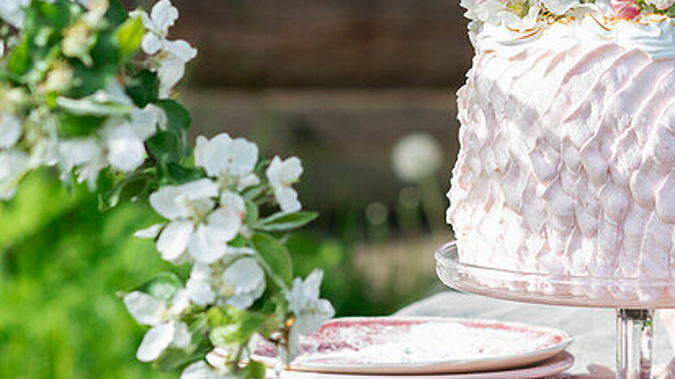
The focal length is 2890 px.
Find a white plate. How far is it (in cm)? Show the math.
Pixel: (422, 345)
Endpoints: (260, 355), (569, 342)
Apparent size = sqrt((569 - 260)^2 + (355 - 342)^2) = 309 px
Physical size ≈ 18.4 cm
Distance from the camera = focal length * physical size / apparent size = 2890 * 18.4 / 309 = 172.1 cm
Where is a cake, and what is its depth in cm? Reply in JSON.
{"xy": [641, 95], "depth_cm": 151.7}
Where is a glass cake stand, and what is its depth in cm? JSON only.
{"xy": [630, 299], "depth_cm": 150.7}
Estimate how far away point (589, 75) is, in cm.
152.9
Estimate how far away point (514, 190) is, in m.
1.548
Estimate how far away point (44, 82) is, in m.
1.274
